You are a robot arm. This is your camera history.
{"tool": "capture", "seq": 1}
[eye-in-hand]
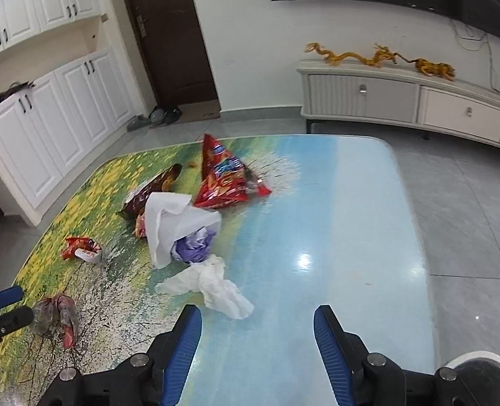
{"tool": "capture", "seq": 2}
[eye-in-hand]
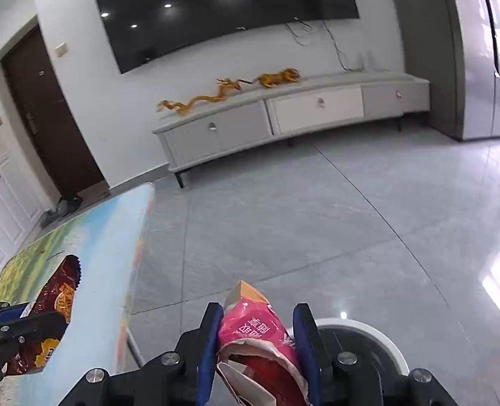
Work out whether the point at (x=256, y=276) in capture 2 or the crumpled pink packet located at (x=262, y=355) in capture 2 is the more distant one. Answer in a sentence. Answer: The point at (x=256, y=276) in capture 2, it's more distant.
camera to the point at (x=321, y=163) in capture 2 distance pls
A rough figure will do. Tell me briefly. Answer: Roughly 135 cm.
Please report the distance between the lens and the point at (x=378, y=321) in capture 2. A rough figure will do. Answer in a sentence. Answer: It's roughly 57 cm from the lens.
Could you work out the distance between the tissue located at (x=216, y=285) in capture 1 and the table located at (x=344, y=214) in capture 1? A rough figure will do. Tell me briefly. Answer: 15 cm or so.
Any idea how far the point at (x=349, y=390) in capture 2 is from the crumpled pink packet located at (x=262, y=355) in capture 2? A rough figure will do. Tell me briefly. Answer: Somewhere around 4 cm.
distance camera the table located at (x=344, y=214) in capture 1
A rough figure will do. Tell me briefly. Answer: Around 25 cm.
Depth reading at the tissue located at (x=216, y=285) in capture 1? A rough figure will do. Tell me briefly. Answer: Close to 18 cm.
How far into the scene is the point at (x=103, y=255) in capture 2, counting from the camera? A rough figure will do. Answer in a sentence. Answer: The point at (x=103, y=255) in capture 2 sits about 33 cm away.
